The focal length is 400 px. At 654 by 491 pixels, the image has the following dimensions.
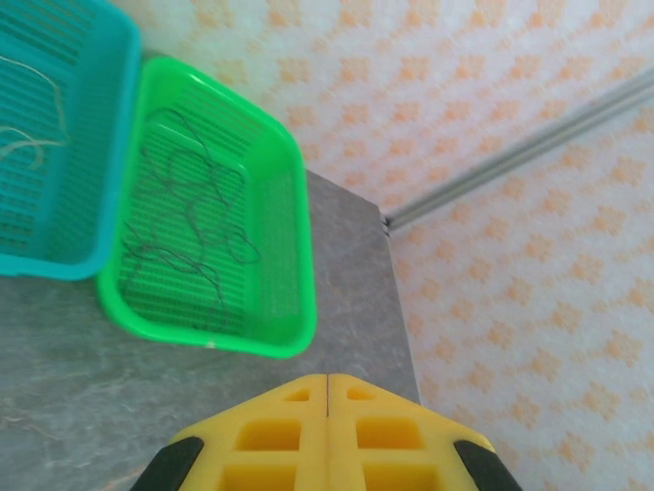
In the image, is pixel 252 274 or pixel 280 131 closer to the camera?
pixel 252 274

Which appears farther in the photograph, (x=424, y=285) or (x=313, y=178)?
(x=424, y=285)

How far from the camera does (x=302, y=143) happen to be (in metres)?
0.756

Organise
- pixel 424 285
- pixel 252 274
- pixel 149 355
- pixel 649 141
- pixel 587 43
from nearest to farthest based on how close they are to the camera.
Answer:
pixel 149 355 → pixel 252 274 → pixel 587 43 → pixel 649 141 → pixel 424 285

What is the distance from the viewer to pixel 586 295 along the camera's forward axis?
0.705m

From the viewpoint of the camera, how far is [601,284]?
69.3 centimetres

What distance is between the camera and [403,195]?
959 millimetres

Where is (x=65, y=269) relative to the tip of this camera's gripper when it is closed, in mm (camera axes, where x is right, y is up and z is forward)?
(-206, 16, 226)

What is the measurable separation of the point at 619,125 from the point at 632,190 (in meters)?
0.131

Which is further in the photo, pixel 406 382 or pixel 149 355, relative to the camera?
pixel 406 382

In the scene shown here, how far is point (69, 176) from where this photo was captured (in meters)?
0.431

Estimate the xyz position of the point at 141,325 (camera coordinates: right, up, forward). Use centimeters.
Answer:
(-16.0, -7.0, 35.5)

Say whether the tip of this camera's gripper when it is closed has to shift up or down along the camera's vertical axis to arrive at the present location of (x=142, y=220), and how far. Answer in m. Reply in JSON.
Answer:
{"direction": "up", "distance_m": 0.067}

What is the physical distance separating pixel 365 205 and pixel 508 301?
367 mm

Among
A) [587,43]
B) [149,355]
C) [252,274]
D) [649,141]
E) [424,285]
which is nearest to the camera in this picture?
[149,355]

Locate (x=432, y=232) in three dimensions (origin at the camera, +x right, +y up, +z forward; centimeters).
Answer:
(26.5, 3.3, 96.2)

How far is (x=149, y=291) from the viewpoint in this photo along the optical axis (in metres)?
0.470

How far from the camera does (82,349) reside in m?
0.400

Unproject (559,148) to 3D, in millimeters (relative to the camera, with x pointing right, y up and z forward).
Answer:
(475, 195, 798)

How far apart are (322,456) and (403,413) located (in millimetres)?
19

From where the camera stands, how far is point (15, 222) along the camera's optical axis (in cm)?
39.9

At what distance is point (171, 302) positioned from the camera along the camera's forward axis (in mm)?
484

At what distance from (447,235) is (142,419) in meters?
0.733

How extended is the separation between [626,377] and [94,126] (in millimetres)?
839

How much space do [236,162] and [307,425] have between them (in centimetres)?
62.9

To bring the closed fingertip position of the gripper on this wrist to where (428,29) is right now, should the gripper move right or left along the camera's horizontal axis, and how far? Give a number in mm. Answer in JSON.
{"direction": "right", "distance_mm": 152}

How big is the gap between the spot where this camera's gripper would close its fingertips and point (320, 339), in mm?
570
